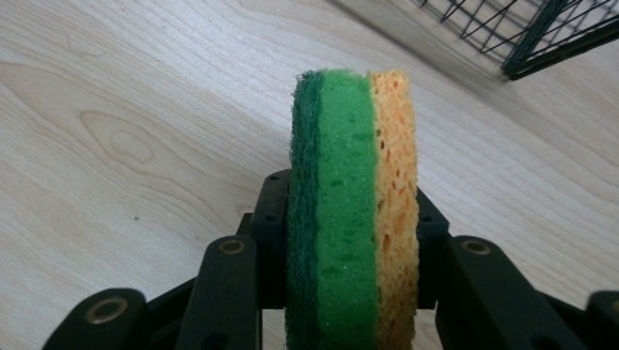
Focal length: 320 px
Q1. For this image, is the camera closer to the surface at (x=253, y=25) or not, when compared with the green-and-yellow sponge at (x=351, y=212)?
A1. No

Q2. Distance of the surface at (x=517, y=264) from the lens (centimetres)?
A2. 17.0 centimetres.

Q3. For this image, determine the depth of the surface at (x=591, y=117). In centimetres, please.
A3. It's 16.7 centimetres away.

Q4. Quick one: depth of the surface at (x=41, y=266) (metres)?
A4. Roughly 0.170 metres from the viewpoint.

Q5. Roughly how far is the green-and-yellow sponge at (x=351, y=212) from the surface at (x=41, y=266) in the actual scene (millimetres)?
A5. That's roughly 191 millimetres.

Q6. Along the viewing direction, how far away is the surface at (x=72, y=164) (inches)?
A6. Its depth is about 6.7 inches.

